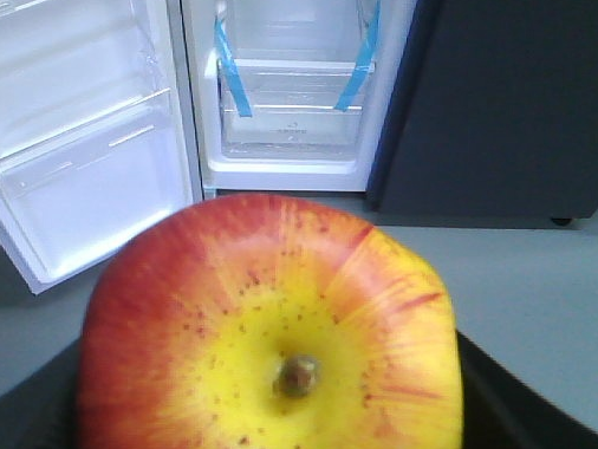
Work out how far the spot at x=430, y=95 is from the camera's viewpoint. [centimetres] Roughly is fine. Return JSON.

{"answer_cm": 100}

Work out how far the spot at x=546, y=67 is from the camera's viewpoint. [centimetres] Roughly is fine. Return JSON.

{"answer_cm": 95}

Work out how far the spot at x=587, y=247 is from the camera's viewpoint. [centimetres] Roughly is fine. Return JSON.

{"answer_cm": 132}

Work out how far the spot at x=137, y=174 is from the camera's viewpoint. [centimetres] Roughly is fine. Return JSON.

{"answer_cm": 105}

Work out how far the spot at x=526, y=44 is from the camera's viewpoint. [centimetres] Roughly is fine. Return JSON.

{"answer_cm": 92}

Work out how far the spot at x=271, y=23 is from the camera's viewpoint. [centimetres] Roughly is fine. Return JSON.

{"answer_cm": 139}

